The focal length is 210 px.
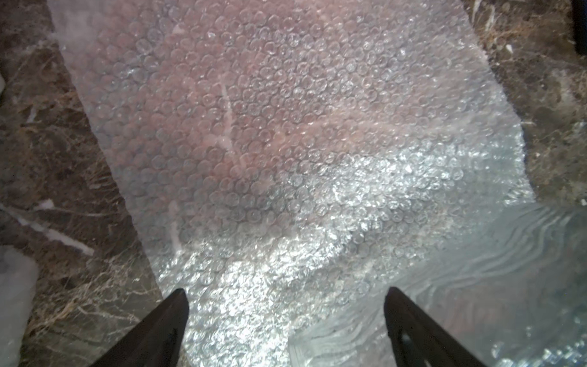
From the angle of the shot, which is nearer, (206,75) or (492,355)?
(206,75)

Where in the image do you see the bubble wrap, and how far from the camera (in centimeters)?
(282, 140), 16.1 centimeters

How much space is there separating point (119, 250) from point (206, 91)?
0.119 m

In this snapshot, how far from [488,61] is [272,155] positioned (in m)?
0.211

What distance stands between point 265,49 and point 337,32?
5.9cm

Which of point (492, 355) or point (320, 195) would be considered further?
point (492, 355)

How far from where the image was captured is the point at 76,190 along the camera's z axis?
13.8 cm

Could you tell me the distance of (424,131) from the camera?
0.602 feet

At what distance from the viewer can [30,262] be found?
0.437 ft

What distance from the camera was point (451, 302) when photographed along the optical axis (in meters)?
0.190

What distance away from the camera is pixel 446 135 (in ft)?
0.615

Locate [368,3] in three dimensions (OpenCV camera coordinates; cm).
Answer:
(6.1, -13.7, 17.3)

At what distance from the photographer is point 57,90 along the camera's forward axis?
0.135m

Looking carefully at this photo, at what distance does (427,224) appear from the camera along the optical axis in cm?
18.5

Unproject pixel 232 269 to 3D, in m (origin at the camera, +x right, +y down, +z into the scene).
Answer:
(-0.045, 0.058, 0.156)

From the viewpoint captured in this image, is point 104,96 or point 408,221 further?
point 408,221

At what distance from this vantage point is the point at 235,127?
15.5 cm

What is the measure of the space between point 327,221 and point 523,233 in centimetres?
18.4
